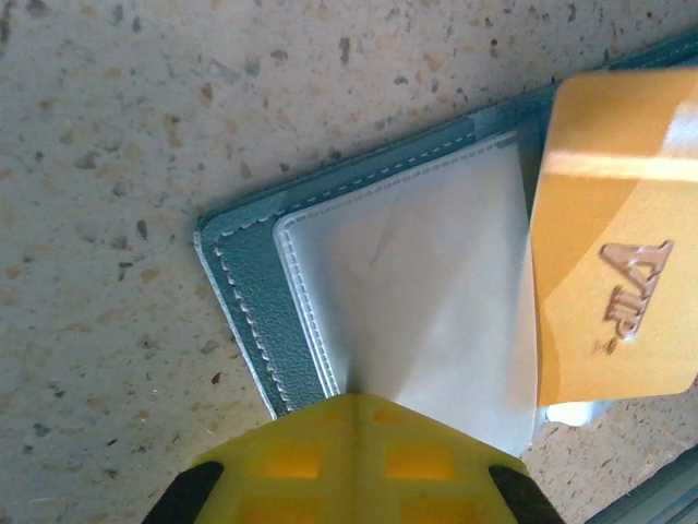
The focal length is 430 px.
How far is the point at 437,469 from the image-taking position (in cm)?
7.0

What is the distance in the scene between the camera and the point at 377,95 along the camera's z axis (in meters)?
0.080

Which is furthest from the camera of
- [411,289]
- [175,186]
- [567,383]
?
[567,383]

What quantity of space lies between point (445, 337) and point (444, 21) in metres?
0.066

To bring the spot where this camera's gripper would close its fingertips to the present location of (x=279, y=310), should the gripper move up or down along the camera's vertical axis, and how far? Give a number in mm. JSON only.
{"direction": "up", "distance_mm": 25}

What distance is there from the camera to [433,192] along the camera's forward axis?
0.281 feet

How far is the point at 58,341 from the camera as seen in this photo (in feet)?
0.219

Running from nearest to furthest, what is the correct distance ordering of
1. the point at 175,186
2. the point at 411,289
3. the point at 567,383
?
the point at 175,186, the point at 411,289, the point at 567,383

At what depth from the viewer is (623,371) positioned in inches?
4.35

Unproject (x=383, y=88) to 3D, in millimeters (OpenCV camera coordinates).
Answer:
(6, -32, 80)

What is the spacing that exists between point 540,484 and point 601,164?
127mm

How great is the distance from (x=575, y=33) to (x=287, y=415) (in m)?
0.106

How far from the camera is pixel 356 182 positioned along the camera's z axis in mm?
79

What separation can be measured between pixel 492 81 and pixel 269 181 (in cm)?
5.4

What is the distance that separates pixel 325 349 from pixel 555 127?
0.203 ft

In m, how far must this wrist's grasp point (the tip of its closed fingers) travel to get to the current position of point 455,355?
0.028

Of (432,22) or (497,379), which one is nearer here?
(432,22)

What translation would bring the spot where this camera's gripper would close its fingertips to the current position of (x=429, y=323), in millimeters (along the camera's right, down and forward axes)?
(16, -20, 1)

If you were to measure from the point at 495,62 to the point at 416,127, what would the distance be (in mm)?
24

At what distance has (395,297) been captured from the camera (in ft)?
0.290

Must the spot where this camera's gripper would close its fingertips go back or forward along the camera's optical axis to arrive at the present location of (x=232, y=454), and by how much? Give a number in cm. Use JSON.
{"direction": "back", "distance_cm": 2.6}

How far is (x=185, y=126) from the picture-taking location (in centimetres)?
6.6

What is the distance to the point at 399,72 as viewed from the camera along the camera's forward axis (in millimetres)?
80

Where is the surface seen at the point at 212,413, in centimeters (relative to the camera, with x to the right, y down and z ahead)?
(-2.7, 3.0, 8.3)

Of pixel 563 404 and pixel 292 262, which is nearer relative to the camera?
pixel 292 262

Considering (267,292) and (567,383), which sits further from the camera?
(567,383)

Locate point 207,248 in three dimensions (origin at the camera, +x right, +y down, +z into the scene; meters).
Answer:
(-0.024, -0.002, 0.072)
